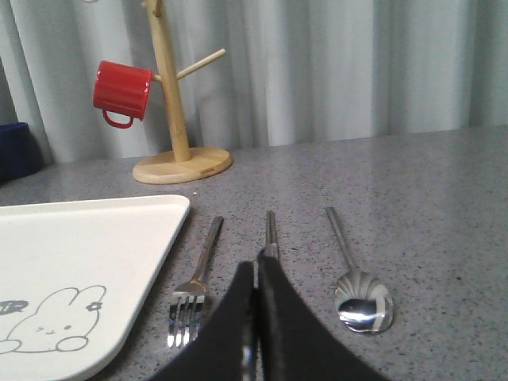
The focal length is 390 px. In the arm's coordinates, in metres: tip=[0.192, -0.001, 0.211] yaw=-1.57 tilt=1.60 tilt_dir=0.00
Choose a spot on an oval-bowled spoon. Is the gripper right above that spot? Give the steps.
Oval-bowled spoon: pixel (363, 303)
Where the gripper would land: below the picture
Error right in the picture ≈ 0.059 m
Error up in the picture ≈ 0.116 m
Picture right, in the arm's axes = (cos(yaw), sin(yaw)) = (cos(-1.57), sin(-1.57)) = (0.001, -1.000)
Picture up, in the arm's axes = (-sin(yaw), cos(yaw)) = (1.000, 0.001)
Move = error right * picture right + error up * picture up = 0.059 * (0.001, -1.000) + 0.116 * (1.000, 0.001) = (0.116, -0.059) m
Target = tip + move = (0.192, -0.001) + (0.116, -0.059) = (0.308, -0.060) m
Distance to move = sqrt(0.116^2 + (-0.059)^2) = 0.130 m
Lined up (within 0.02 m)? 0.130 >= 0.02, so no
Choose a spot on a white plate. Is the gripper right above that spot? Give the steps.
White plate: pixel (82, 261)
Where the gripper would land: below the picture
Error right in the picture ≈ -0.169 m
Error up in the picture ≈ 0.211 m
Picture right, in the arm's axes = (cos(yaw), sin(yaw)) = (cos(-1.57), sin(-1.57)) = (0.001, -1.000)
Picture up, in the arm's axes = (-sin(yaw), cos(yaw)) = (1.000, 0.001)
Move = error right * picture right + error up * picture up = -0.169 * (0.001, -1.000) + 0.211 * (1.000, 0.001) = (0.211, 0.169) m
Target = tip + move = (0.192, -0.001) + (0.211, 0.169) = (0.403, 0.168) m
Distance to move = sqrt(0.211^2 + 0.169^2) = 0.270 m
Lined up (within 0.02 m)? 0.270 >= 0.02, so no
